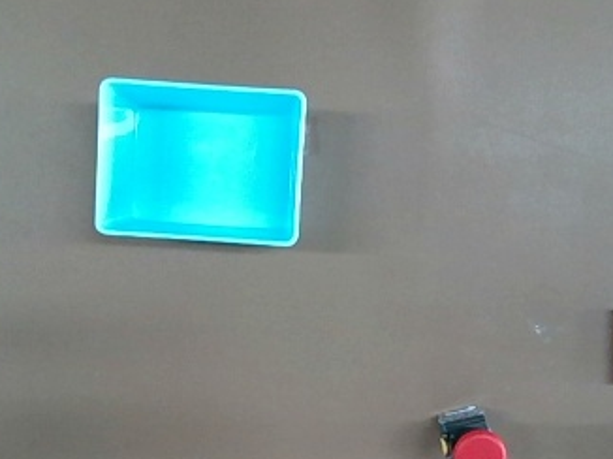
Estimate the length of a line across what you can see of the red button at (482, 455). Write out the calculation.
Physical size: about 3.9 cm
Edge pixels: (454, 455), (506, 455)
Apparent size = 506 - 454 = 52 px
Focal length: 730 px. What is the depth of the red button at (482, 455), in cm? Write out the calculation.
Depth = focal length * physical size / apparent size = 730 * 3.9 / 52 = 54.8 cm
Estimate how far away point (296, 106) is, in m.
0.52
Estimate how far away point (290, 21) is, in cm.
56.4
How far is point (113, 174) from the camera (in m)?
0.54
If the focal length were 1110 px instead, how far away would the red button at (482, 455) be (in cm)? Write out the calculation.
Depth = focal length * physical size / apparent size = 1110 * 3.9 / 52 = 83.2 cm
